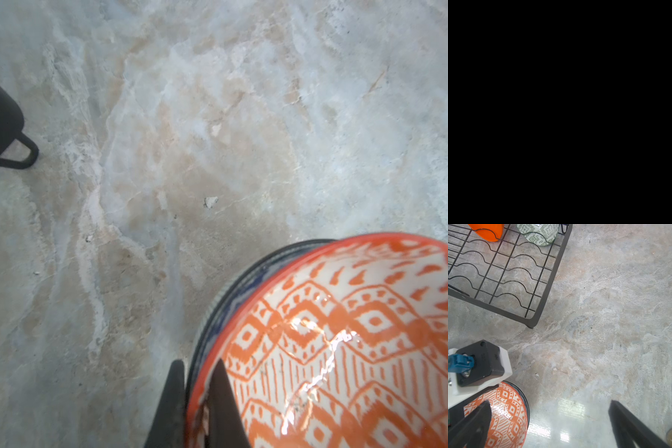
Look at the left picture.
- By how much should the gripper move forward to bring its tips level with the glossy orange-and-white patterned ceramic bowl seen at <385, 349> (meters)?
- Approximately 0.021 m.
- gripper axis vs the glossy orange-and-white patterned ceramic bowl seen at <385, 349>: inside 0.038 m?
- no
